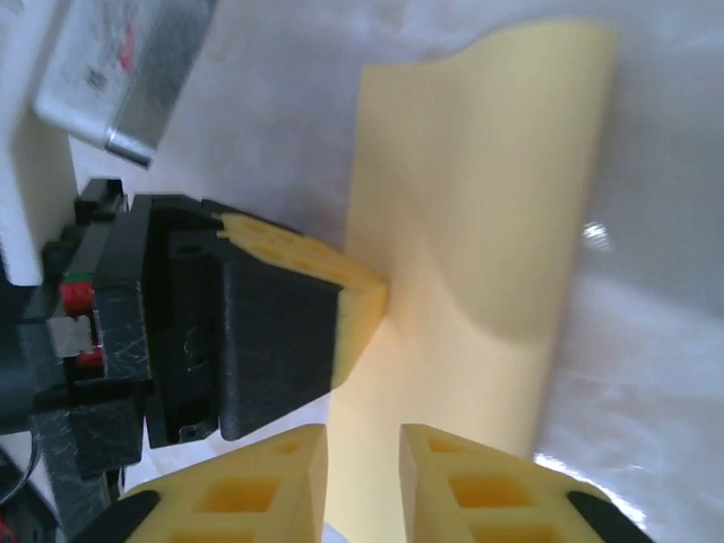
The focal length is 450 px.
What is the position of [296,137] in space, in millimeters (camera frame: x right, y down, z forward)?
(-26, -55, 177)

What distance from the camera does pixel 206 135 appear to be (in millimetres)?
201

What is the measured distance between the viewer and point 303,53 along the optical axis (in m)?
0.170

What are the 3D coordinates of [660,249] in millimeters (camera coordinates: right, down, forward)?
(82, -7, 122)

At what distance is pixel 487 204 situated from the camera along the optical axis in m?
0.143

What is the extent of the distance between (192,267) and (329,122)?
0.085m

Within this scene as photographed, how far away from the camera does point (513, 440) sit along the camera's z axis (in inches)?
5.87

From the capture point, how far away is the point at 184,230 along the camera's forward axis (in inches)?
5.13

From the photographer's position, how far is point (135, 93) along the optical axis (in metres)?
0.084

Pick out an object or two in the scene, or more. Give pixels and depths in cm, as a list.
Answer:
- paper (475, 226): 14.6 cm

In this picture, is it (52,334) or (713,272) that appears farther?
(713,272)

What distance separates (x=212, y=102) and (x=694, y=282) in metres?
0.192

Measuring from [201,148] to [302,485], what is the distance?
0.583 feet

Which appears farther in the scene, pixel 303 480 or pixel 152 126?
pixel 152 126

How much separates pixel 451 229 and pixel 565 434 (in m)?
0.075

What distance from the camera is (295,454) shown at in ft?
0.247

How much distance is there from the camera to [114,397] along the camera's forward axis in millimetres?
93

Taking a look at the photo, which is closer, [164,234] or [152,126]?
[152,126]
